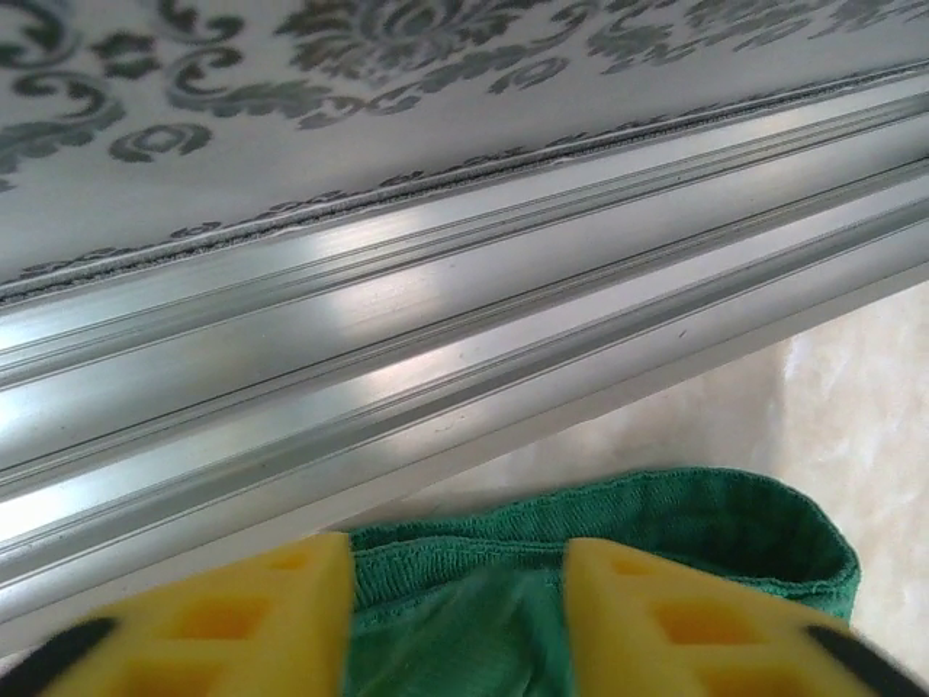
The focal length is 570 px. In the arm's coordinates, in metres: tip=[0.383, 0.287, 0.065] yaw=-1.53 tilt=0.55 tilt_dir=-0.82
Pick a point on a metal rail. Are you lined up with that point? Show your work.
Metal rail: pixel (437, 365)
Where the gripper would land: (366, 468)
Offset right in the image ≈ 0.020 m
Offset up in the image ≈ 0.025 m
Image right, in the arm's axes = (cos(yaw), sin(yaw)) = (cos(-1.53), sin(-1.53)) = (0.041, -0.999)
Image up, in the arm's axes = (-sin(yaw), cos(yaw)) = (0.999, 0.041)
Move = offset right × image right + offset up × image up = 0.020 × (0.041, -0.999) + 0.025 × (0.999, 0.041) = (0.026, -0.019) m
Goal = tip + move = (0.383, 0.287) + (0.026, -0.019) = (0.409, 0.268) m
Length of the move = √(0.026² + (-0.019)²) = 0.032 m
Lined up (within 0.02 m)? 0.032 ≥ 0.02, so no
